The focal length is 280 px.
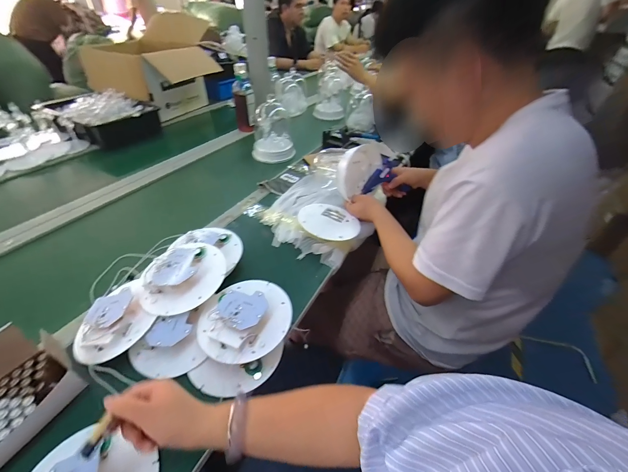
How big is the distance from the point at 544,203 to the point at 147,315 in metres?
0.60

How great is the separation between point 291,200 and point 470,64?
1.593 feet

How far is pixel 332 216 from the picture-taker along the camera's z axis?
687 mm

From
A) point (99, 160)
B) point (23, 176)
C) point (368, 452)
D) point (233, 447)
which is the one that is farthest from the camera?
point (99, 160)

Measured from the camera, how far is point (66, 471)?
313 mm

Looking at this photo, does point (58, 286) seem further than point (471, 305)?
Yes

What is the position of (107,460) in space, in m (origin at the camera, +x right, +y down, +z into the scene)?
(-0.254, 0.276, 0.339)

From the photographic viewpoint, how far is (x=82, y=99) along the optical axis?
1071mm

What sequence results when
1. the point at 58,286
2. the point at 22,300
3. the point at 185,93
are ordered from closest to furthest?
the point at 22,300 → the point at 58,286 → the point at 185,93

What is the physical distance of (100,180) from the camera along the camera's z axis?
40.39 inches

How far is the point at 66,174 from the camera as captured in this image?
0.94m

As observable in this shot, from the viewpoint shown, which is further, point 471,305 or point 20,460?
point 471,305

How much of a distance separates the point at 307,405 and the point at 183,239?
15.45 inches

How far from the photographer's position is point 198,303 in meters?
0.46

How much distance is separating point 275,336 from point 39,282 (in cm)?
72.1

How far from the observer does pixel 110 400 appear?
12.09 inches

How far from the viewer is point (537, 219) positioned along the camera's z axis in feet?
1.16

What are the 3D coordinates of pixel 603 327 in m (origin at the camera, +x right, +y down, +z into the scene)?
(1.221, 0.387, 1.161)

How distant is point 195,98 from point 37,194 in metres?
0.73

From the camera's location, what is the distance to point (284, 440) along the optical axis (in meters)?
0.32

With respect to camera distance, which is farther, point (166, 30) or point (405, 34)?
point (166, 30)

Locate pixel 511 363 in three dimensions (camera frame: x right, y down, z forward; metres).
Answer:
(0.822, 0.529, 1.147)

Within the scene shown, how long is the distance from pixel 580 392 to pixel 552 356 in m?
0.17
